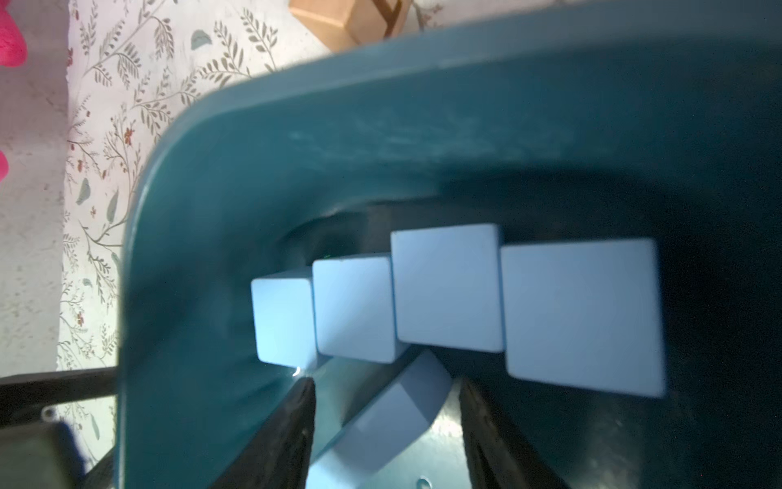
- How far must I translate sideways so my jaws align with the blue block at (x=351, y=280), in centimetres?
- 1.2 centimetres left.
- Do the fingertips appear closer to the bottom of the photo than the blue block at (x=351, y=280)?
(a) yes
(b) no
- (a) yes
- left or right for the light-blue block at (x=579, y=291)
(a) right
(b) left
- (a) right
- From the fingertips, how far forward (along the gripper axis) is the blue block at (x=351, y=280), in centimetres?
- 1.0 centimetres.
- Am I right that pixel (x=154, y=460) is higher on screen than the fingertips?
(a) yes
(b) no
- (b) no
